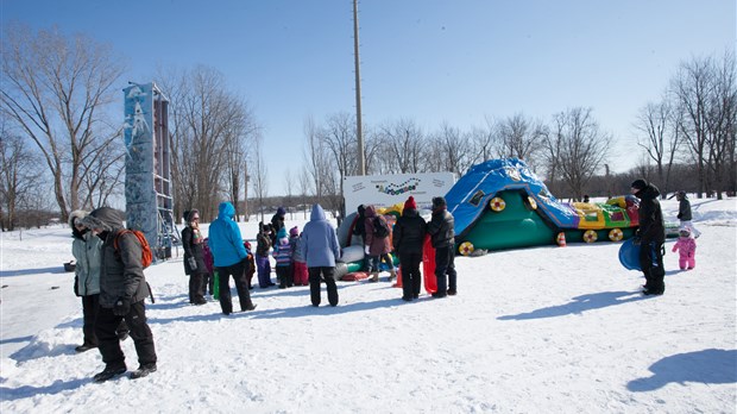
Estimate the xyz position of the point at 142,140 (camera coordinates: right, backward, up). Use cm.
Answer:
(-745, -1311, 217)

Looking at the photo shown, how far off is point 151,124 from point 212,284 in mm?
8219

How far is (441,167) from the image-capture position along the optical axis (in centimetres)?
4494

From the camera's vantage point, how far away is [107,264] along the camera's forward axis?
12.5 feet

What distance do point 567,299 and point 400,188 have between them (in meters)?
12.7

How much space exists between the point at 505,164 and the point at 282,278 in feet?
23.5

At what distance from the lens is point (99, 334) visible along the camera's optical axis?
12.8 ft

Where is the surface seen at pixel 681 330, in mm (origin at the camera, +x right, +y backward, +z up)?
(3345, -4258, -1314)

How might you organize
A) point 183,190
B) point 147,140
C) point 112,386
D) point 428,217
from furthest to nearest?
point 183,190, point 147,140, point 428,217, point 112,386

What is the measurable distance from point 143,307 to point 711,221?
70.4ft

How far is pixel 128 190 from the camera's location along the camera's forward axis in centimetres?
1316

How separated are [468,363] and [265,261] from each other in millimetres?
5410

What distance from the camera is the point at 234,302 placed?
6910mm

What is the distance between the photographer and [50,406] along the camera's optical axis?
11.1ft

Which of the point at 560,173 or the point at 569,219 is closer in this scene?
the point at 569,219

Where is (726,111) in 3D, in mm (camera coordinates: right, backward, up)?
(25495, -28359, 6807)

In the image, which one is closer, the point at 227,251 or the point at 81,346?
the point at 81,346

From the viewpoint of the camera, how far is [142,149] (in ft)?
43.0

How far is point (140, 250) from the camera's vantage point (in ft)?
12.8

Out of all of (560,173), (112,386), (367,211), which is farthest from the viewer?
(560,173)

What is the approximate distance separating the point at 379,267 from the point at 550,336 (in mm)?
4537

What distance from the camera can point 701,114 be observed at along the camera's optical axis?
29609 mm

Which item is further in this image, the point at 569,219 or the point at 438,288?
the point at 569,219
